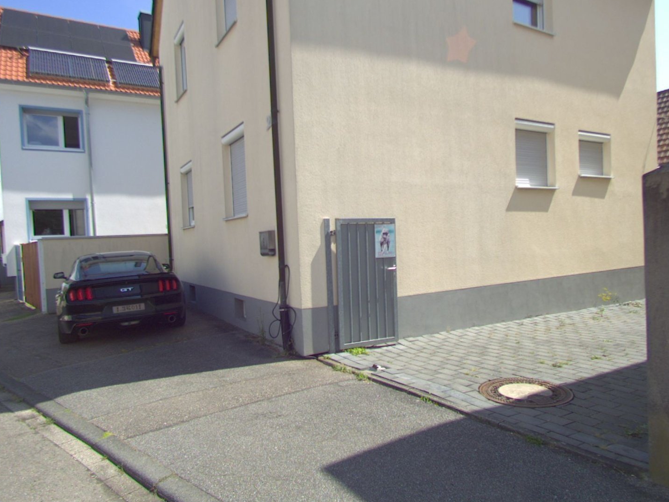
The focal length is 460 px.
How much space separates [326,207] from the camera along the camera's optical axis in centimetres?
568

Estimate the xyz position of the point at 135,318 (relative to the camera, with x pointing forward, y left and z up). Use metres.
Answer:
(6.89, 2.95, -0.98)

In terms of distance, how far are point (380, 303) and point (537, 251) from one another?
3420 mm

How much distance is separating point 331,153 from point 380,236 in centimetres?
118

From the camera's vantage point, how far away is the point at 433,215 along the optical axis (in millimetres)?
6581

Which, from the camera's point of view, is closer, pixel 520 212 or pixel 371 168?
pixel 371 168

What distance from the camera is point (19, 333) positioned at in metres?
8.38

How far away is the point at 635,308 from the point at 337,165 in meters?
6.23

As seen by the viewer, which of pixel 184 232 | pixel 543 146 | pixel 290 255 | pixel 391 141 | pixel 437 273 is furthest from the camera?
pixel 184 232

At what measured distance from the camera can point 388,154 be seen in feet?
20.2

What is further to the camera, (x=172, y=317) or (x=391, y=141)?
(x=172, y=317)

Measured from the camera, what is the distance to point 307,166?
5547mm

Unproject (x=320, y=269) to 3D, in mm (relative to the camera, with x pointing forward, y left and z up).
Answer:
(5656, 168, -225)

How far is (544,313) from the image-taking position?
7.75m

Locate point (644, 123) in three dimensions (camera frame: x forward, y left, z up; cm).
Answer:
(956, -640, 256)

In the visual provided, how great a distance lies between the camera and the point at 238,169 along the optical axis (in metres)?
7.71

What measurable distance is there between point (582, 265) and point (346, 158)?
5284mm

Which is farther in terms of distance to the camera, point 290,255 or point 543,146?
point 543,146

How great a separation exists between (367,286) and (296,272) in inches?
36.9

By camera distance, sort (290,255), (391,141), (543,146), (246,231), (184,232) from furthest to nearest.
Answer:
1. (184,232)
2. (543,146)
3. (246,231)
4. (391,141)
5. (290,255)

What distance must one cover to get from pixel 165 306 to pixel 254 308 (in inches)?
56.0

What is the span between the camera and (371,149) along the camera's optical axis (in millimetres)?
6017

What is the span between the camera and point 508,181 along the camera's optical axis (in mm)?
7381
